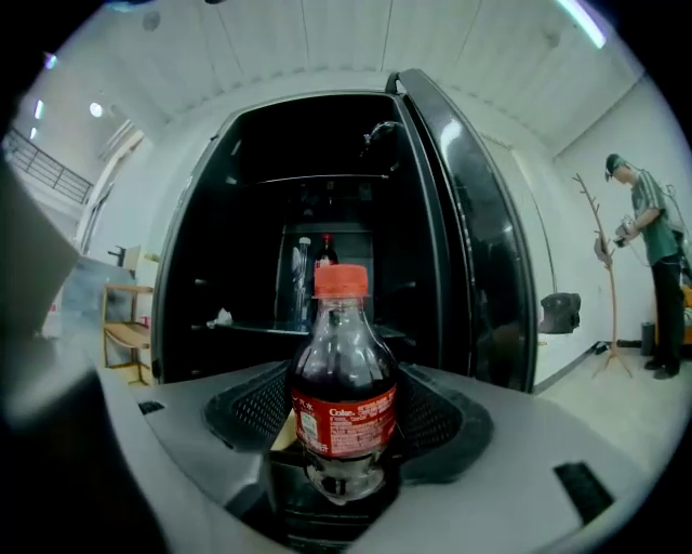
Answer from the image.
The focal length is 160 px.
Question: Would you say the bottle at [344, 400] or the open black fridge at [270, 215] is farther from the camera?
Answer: The open black fridge.

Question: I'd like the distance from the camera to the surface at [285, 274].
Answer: 463 millimetres.

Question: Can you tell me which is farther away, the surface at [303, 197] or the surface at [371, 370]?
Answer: The surface at [303, 197].

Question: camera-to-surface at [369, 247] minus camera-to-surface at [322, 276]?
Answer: 397 millimetres.

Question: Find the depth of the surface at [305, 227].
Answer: 496 millimetres.

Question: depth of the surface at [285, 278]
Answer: 460 millimetres.

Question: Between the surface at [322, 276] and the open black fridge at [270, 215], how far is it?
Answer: 433 millimetres.

